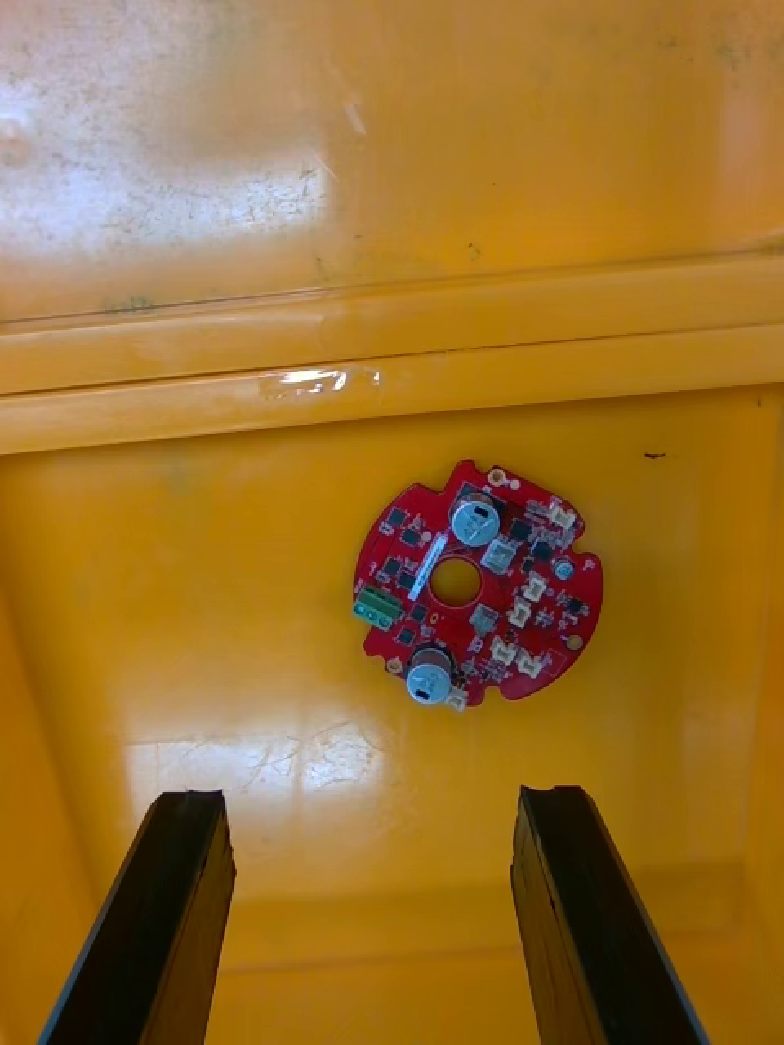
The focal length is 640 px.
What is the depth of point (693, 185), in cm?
20.9
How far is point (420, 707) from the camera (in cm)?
26.7
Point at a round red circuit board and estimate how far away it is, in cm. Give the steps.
Pixel: (476, 583)
Edge pixels: (389, 505), (566, 669)
Apparent size = √((566 - 389)² + (669 - 505)²) = 241 px
Physical size ≈ 9.3 cm
Depth = focal length × physical size / apparent size = 640 × 9.3 / 241 = 24.7 cm
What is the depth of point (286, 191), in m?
0.210
